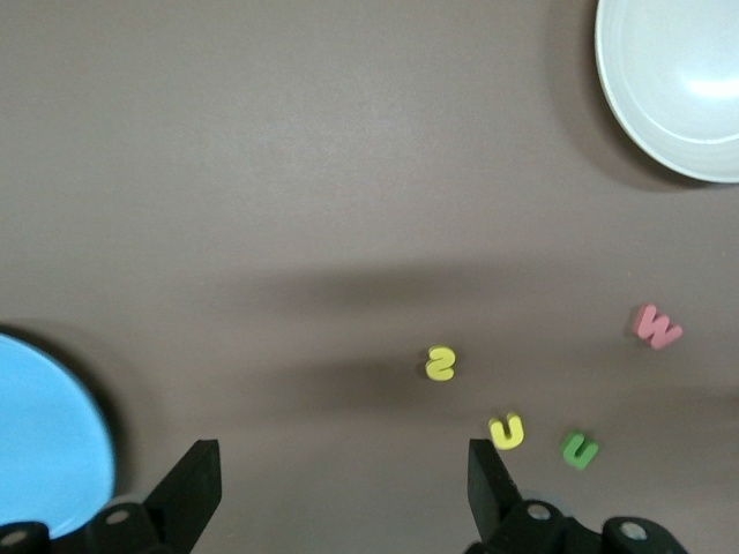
so is the blue plate at (58,458) left of the tool tip or what
True or false?
Answer: true
The blue plate at (58,458): does the gripper go up or down in its camera picture to point straight at it?
Answer: down
